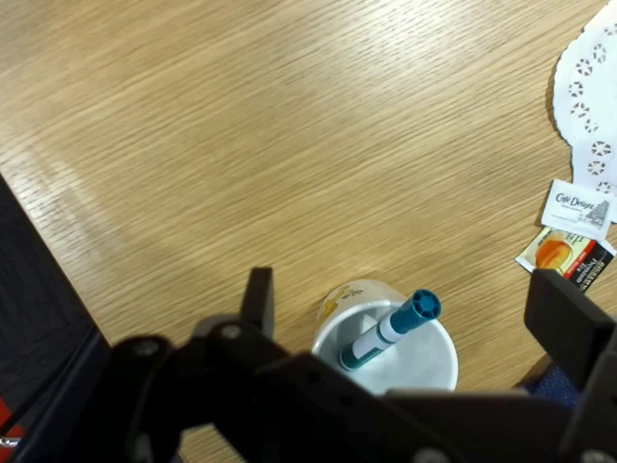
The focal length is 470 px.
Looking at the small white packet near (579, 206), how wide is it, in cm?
3.7 centimeters
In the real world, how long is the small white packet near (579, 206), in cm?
5.5 centimeters
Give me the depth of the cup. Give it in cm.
29.9 centimeters
